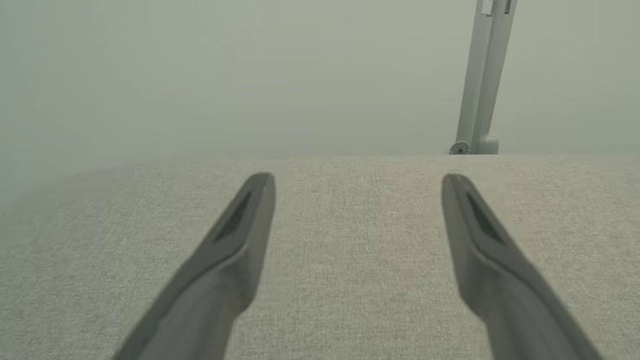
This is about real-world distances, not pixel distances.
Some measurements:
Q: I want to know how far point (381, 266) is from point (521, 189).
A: Roughly 18.0cm
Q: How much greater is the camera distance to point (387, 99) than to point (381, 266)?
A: Roughly 42.2cm
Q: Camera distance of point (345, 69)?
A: Roughly 70.3cm
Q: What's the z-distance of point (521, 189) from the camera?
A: Roughly 39.4cm
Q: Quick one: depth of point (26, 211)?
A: Roughly 41.4cm
